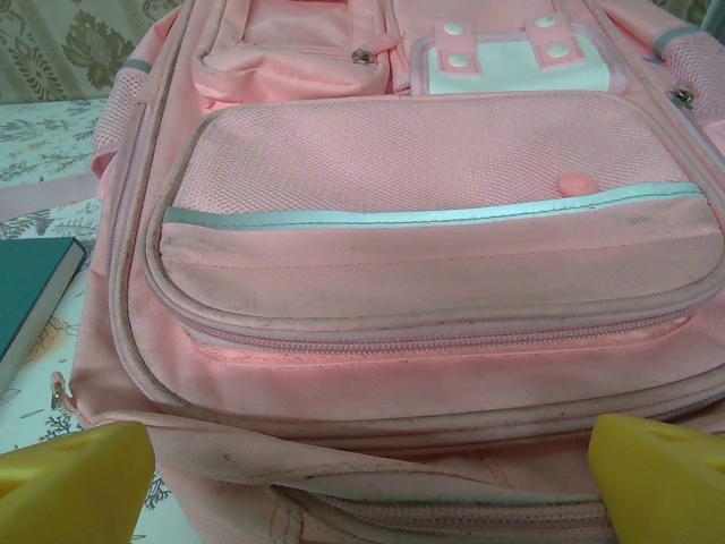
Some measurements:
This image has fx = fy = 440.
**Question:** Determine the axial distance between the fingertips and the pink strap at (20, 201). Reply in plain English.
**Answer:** The pink strap at (20, 201) lies ahead of the gripper tips, along the gripper axis, by 221mm.

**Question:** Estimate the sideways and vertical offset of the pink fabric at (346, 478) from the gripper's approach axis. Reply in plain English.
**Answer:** The in-plane displacement from the gripper axis to the pink fabric at (346, 478) amounts to 6mm left and 27mm down.

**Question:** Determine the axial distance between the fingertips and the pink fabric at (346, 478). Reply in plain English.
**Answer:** The pink fabric at (346, 478) lies ahead of the gripper tips, along the gripper axis, by 13mm.

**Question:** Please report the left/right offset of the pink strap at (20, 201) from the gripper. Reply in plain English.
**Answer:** Relative to the jaws, the side-to-side position of the pink strap at (20, 201) is 234mm left.

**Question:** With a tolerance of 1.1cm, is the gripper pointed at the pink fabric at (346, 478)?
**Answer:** nope

